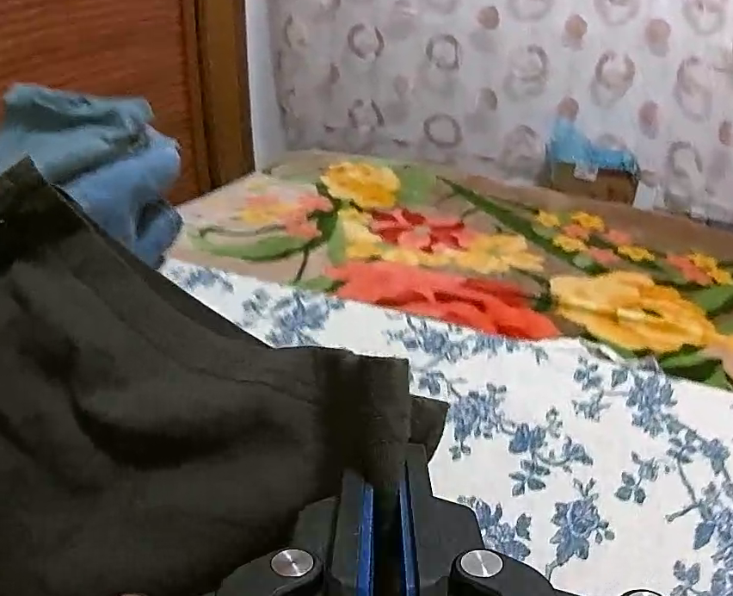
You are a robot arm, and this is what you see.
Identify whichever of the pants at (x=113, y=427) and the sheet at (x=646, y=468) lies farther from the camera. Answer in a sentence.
Between the sheet at (x=646, y=468) and the pants at (x=113, y=427), the one that lies farther from the camera is the sheet.

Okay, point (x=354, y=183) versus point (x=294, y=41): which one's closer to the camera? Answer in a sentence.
In the comparison between point (x=354, y=183) and point (x=294, y=41), the closer to the camera is point (x=354, y=183).

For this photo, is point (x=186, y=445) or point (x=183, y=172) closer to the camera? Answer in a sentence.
Comparing how far point (x=186, y=445) and point (x=183, y=172) are from the camera, the nearer is point (x=186, y=445).

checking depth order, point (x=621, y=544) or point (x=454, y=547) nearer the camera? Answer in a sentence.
Of point (x=621, y=544) and point (x=454, y=547), nearest the camera position is point (x=454, y=547).

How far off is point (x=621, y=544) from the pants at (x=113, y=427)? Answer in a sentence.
The Euclidean distance from the pants at (x=113, y=427) to point (x=621, y=544) measures 19.1 cm.

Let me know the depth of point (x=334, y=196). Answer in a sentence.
The z-distance from the camera to point (x=334, y=196) is 117.3 cm.

